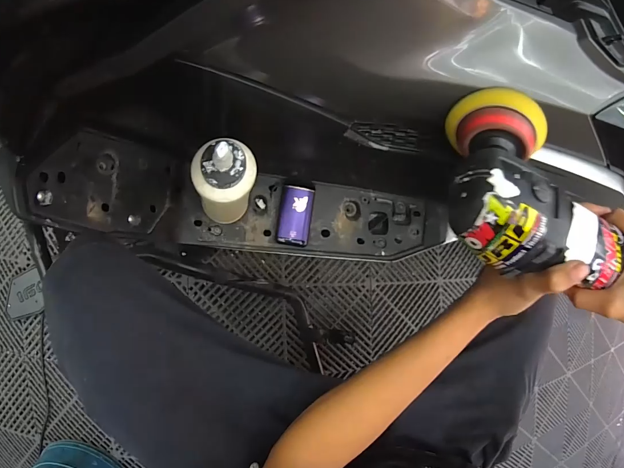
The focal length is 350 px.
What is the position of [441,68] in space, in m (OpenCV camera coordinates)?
(0.103, -0.135, 0.250)

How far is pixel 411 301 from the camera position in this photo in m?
0.810

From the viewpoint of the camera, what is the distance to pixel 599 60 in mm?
211

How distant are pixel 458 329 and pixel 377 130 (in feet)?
0.716

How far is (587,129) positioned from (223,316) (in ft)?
2.203

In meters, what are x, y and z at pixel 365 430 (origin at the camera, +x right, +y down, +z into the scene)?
(0.045, 0.195, 0.307)

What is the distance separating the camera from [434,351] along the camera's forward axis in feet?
1.006

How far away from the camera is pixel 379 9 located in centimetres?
21.8

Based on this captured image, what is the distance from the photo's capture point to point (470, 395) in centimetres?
42.0

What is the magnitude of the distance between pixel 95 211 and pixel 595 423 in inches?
69.35

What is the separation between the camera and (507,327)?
448mm

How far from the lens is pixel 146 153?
363mm

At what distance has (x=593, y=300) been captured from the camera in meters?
0.228

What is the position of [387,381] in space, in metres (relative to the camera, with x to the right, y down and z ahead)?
(0.066, 0.140, 0.306)

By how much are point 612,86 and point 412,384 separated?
1.151 ft

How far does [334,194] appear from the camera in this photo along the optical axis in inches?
18.99
